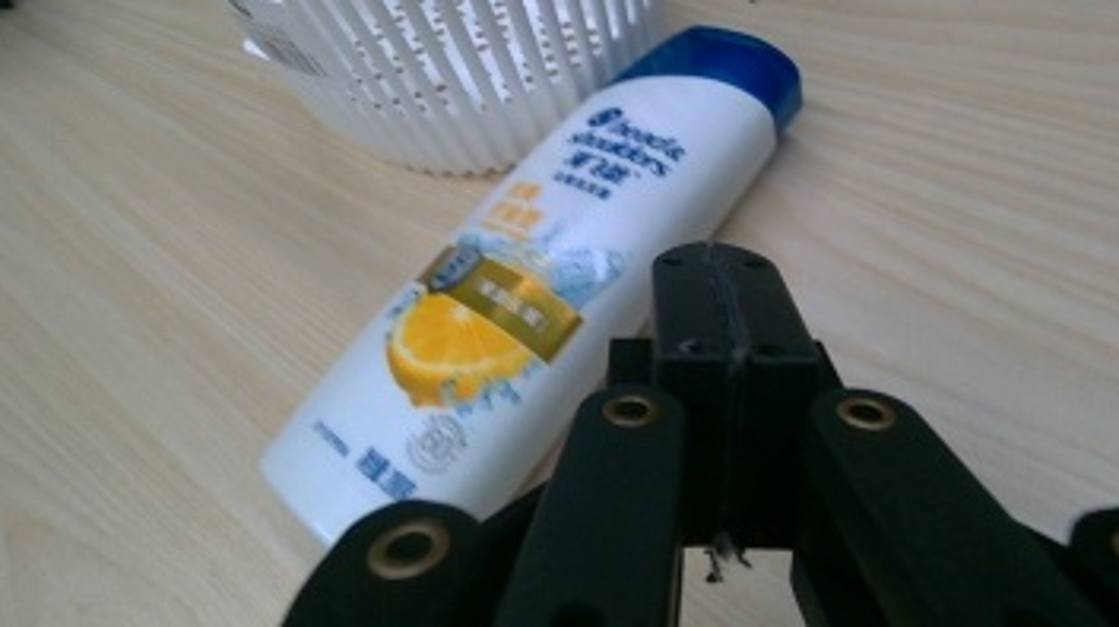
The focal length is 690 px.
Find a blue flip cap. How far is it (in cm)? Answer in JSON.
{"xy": [721, 55], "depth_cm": 19.7}
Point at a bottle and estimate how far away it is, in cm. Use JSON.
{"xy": [432, 419], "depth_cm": 14.8}
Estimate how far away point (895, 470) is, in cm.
6.1
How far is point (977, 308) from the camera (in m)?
0.175
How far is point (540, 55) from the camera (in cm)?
19.2
